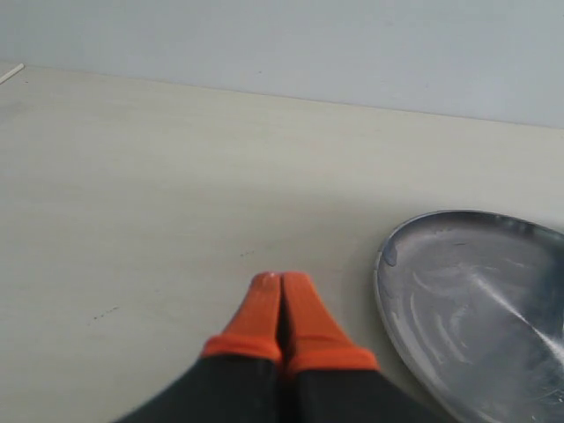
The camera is 26.0 centimeters above the table.
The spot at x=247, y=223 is 0.0 centimeters above the table.
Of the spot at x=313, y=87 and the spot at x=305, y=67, the spot at x=305, y=67 is higher.
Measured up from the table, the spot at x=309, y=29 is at 10.0 centimeters.
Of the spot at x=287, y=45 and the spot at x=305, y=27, the spot at x=287, y=45 is lower.
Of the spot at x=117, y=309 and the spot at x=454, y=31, the spot at x=454, y=31 is higher.
